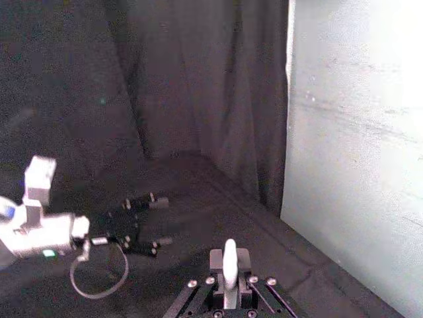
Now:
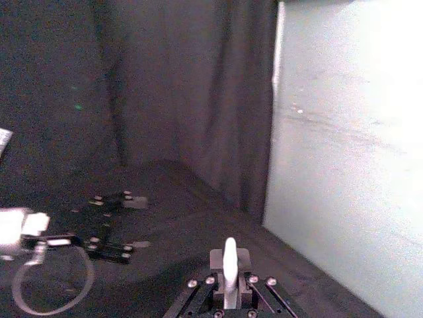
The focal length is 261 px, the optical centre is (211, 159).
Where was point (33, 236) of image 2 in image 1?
[80, 238]
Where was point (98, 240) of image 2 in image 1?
[130, 239]
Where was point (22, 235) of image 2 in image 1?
[71, 237]
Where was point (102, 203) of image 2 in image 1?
[130, 207]
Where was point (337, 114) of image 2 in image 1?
[350, 102]
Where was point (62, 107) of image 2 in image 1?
[88, 110]
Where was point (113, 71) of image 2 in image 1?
[131, 73]
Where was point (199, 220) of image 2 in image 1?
[217, 211]
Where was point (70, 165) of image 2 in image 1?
[99, 162]
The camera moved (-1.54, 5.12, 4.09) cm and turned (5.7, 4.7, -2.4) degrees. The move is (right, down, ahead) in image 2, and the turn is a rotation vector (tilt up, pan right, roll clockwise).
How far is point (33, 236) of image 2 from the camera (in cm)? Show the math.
Same point in image 1: (80, 238)
Lens distortion: small
Without the rotation = (80, 238) rotated by (-5.7, -4.7, 2.4) degrees = (42, 265)
Shift in y = 265 - 236 = 29 px
Pixels from centre = 265 - 159 = 106 px
Depth = (focal length · move down - pixels from centre · move ahead) / shift = (261 · 5.12 - 106 · 4.09) / 29 = (1336.32 - 433.54) / 29 = 902.78 / 29 = 31.1 cm
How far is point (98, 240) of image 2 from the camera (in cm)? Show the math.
Same point in image 1: (130, 239)
Lens distortion: small
Without the rotation = (130, 239) rotated by (-5.7, -4.7, 2.4) degrees = (98, 267)
Shift in y = 267 - 240 = 27 px
Pixels from centre = 267 - 159 = 108 px
Depth = (focal length · move down - pixels from centre · move ahead) / shift = (261 · 5.12 - 108 · 4.09) / 27 = (1336.32 - 441.72) / 27 = 894.6 / 27 = 33.1 cm
